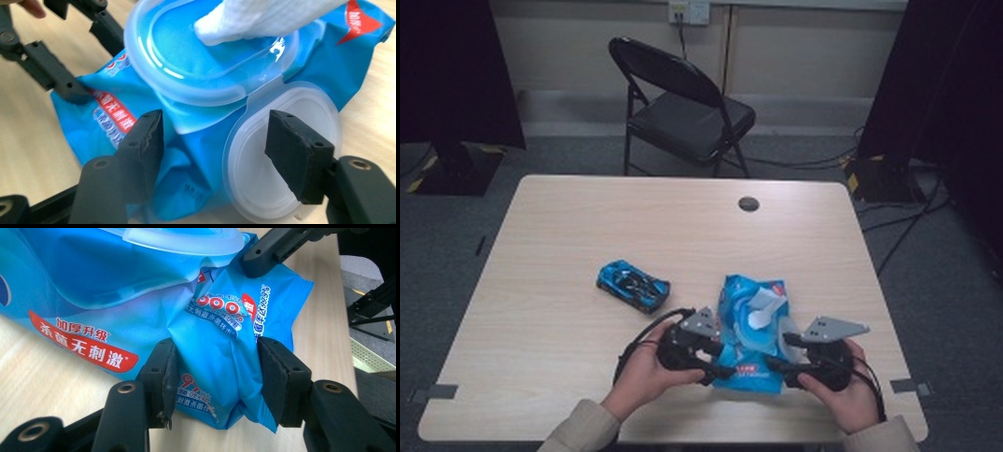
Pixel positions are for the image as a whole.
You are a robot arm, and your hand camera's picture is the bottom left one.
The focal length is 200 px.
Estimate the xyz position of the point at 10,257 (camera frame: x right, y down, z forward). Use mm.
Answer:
(-85, -37, 91)

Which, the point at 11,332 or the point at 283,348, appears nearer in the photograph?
the point at 283,348

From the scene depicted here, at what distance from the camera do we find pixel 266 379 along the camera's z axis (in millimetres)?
84

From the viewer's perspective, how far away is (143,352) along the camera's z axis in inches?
3.75

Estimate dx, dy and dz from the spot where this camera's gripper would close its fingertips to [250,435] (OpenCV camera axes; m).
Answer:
(0.023, 0.051, 0.011)

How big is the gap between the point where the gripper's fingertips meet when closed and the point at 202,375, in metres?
0.028

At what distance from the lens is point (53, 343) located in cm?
13.0

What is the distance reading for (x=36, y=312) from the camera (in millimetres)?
99

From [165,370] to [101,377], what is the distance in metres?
0.071

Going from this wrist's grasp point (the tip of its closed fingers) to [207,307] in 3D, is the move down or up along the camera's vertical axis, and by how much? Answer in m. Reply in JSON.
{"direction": "up", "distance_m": 0.022}

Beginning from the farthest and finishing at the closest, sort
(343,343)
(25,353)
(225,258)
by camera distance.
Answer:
(343,343) → (25,353) → (225,258)

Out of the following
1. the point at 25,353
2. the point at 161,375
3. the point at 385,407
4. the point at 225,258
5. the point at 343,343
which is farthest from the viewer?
the point at 385,407

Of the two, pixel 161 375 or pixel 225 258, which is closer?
pixel 161 375

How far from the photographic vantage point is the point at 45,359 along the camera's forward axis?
0.409 feet

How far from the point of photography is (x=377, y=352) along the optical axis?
1.050 meters

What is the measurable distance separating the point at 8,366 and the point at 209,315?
0.401 ft

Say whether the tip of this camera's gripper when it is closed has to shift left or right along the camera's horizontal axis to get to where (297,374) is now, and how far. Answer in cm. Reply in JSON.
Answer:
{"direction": "right", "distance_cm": 2.4}

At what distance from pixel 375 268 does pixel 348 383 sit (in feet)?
5.713

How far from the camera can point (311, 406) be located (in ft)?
0.212

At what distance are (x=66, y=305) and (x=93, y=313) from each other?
0.044 feet

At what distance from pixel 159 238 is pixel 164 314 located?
0.032 m

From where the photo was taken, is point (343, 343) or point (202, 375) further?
point (343, 343)

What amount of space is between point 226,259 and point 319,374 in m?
0.120

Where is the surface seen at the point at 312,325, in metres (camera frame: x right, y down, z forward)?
(0.101, -0.013, 0.178)

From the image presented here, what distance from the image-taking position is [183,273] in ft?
0.277

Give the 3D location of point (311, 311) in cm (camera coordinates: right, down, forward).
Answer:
(10.5, -2.7, 18.6)

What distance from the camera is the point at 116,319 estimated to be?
0.096m
